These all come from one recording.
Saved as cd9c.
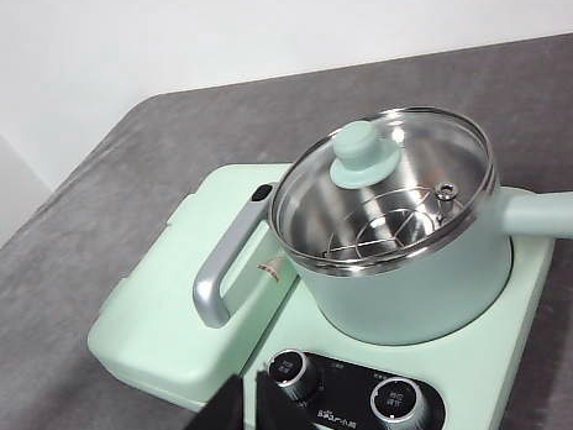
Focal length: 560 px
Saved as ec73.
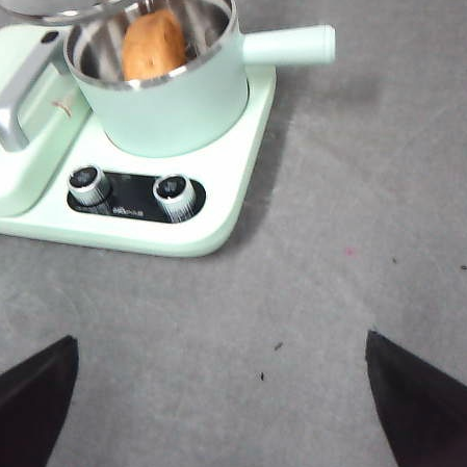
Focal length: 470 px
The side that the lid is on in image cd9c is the right.
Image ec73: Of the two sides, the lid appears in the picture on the left.
